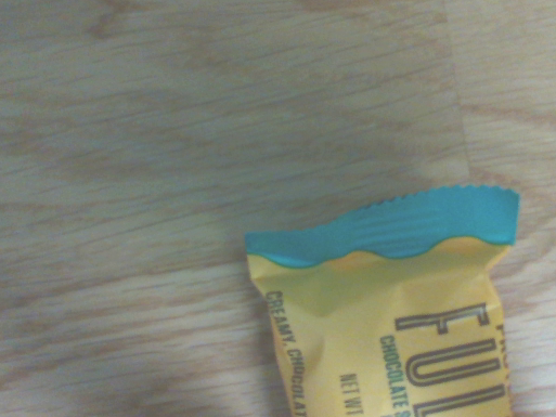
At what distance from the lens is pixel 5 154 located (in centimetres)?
15.1

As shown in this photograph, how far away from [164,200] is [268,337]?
40 mm

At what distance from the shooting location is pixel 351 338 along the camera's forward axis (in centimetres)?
13.2

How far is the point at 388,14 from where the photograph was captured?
157 millimetres

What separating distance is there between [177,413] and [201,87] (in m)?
0.08

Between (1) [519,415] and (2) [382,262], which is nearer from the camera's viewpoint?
(2) [382,262]

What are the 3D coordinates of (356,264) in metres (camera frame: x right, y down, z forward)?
(0.016, 0.012, 0.137)

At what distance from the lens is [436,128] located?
0.16m

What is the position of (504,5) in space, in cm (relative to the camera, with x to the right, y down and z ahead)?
(5.4, -4.9, 15.8)

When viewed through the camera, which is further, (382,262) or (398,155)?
(398,155)

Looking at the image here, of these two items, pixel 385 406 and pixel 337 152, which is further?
pixel 337 152

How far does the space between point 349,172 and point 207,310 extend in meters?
0.05

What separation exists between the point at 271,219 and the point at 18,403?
0.07 m

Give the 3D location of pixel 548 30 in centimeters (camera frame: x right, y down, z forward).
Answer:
(6.5, -4.3, 15.9)

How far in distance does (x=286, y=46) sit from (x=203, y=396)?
0.277 ft

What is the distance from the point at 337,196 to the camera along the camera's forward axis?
155mm

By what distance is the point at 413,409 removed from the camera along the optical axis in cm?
13.1

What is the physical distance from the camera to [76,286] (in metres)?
0.15

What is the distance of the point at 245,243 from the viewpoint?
0.506 feet

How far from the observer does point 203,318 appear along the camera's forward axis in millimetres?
154

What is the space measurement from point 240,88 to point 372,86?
31 mm
